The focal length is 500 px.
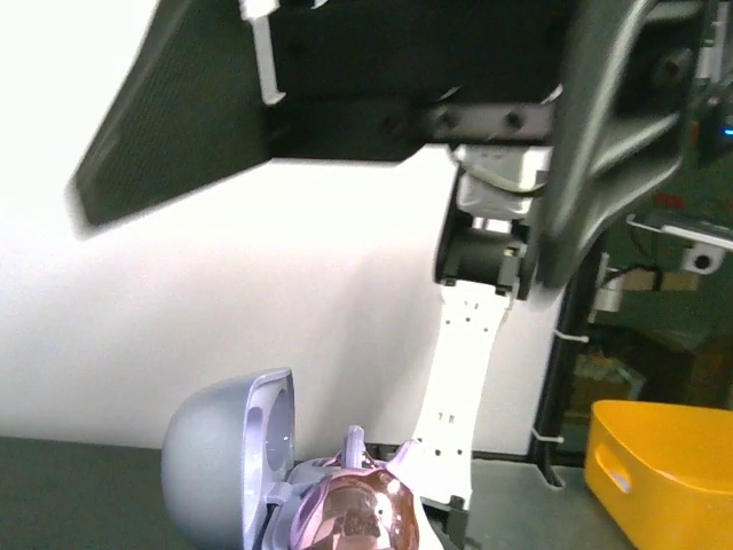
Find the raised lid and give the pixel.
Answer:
(222, 456)

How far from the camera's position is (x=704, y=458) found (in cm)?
75.1

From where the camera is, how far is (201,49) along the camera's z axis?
0.441 ft

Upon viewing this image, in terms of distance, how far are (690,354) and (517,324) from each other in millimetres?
2804

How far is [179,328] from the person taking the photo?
0.69m

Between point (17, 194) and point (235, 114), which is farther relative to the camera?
point (17, 194)

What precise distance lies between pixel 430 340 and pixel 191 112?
62.0 cm

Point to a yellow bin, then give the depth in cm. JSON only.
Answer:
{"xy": [706, 476], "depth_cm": 75.2}

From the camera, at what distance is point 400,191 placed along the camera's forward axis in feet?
2.21

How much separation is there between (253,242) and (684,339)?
305.2cm

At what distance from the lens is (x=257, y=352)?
2.311 feet

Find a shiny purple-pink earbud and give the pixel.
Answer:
[357, 518]

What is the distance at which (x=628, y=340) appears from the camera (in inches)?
116.12

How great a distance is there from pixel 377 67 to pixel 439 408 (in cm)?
33.0

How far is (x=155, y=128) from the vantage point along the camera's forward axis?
124 mm

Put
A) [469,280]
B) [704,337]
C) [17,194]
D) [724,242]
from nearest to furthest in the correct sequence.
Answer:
[469,280]
[724,242]
[17,194]
[704,337]

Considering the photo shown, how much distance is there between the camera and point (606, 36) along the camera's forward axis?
8.0 cm

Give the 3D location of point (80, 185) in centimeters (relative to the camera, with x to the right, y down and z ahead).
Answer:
(-6.5, -2.0, 11.0)

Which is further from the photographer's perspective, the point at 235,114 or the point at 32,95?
the point at 32,95

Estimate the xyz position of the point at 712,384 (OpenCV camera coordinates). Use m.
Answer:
(2.048, 0.649, 2.998)
